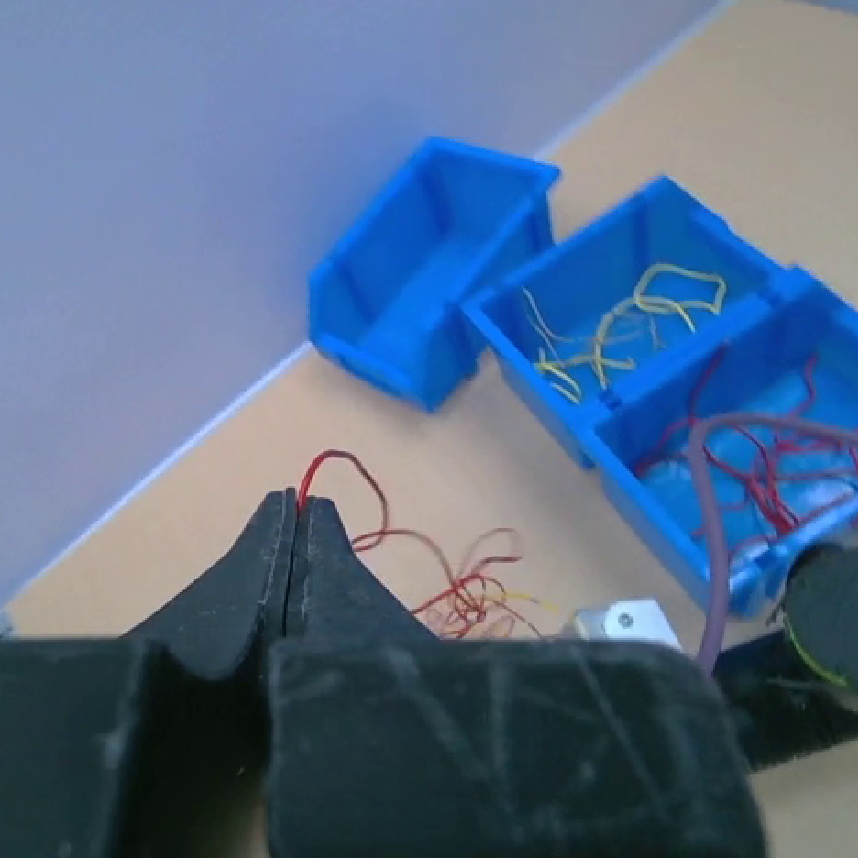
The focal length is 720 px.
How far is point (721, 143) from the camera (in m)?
0.726
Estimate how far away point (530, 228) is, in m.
0.657
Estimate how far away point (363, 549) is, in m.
0.650
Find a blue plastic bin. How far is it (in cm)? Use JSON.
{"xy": [387, 290], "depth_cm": 76.3}
